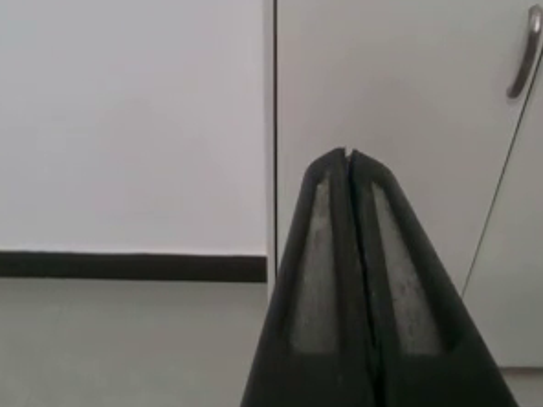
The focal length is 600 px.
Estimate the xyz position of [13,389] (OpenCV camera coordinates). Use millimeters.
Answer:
(-476, 344, 1125)

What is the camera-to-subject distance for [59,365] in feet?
3.795

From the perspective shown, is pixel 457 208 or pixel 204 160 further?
pixel 204 160

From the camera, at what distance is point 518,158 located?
2.245ft

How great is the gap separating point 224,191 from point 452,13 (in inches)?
25.68

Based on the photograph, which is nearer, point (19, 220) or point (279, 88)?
point (279, 88)

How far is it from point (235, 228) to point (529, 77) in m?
0.706

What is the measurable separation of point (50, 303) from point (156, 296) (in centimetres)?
21.5

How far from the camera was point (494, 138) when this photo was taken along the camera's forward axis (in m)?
0.663

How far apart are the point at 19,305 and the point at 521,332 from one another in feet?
3.168

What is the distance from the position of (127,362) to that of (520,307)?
28.44 inches

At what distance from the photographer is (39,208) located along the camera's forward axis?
117.1 centimetres

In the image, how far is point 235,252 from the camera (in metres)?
1.245

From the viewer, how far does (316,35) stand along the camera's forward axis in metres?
0.570

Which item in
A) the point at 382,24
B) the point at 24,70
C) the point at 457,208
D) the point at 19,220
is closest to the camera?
the point at 382,24

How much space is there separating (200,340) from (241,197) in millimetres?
300

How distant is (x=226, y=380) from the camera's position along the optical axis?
1.140m

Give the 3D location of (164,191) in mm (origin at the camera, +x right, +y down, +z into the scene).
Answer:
(-202, -23, 1137)

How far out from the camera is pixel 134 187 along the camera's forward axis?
1.130 metres

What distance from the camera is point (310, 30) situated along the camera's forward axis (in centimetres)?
56.5

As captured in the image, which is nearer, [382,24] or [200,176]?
[382,24]

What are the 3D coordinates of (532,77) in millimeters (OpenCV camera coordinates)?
(273, -132, 610)

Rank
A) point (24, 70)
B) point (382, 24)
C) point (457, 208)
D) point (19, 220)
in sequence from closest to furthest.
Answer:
point (382, 24), point (457, 208), point (24, 70), point (19, 220)
